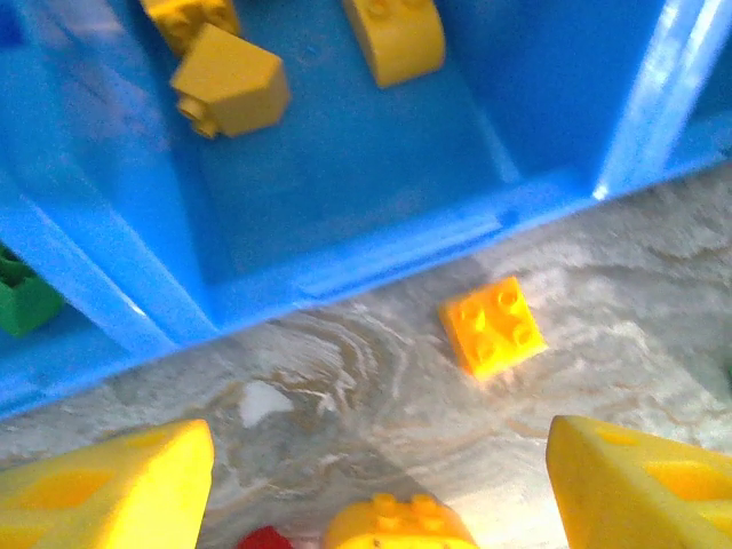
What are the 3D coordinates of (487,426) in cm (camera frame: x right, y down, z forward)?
(5.0, 6.5, 19.3)

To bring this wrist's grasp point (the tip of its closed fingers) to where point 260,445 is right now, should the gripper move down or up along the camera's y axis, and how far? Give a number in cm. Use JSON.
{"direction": "down", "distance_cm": 3.6}

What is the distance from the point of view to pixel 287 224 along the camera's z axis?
194mm

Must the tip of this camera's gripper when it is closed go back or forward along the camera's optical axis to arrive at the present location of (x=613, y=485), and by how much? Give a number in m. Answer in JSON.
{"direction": "back", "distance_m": 0.025}

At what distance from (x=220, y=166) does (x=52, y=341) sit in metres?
0.096

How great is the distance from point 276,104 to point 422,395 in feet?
0.451

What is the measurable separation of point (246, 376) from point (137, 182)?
101 millimetres

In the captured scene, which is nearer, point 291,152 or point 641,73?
point 641,73

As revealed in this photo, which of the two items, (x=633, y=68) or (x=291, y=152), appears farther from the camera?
(x=291, y=152)

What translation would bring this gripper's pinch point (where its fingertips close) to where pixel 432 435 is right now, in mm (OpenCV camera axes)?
(25, 33, 99)

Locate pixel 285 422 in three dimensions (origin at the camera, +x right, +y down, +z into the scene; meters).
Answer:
(-0.036, 0.062, 0.188)

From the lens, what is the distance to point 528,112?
170 mm

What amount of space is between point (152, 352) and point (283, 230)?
79 mm

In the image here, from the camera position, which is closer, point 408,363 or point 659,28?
point 659,28

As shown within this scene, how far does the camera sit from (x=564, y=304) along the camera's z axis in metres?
0.202

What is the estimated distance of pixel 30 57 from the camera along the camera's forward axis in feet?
0.279

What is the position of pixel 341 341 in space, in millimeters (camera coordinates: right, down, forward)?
(-13, 28, 194)

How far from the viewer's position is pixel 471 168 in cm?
20.2

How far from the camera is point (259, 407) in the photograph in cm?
18.8

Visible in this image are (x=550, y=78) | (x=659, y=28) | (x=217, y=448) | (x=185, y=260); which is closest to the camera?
(x=659, y=28)

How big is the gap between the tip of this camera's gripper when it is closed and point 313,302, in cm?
6.4

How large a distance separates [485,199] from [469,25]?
0.092m

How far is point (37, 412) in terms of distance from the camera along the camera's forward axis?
7.18 inches

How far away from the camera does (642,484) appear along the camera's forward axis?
0.205 feet

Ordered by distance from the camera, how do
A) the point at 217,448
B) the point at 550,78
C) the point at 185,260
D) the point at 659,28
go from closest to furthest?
the point at 659,28
the point at 185,260
the point at 550,78
the point at 217,448

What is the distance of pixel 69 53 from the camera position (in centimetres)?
9.9

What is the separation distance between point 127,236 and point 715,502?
115 mm
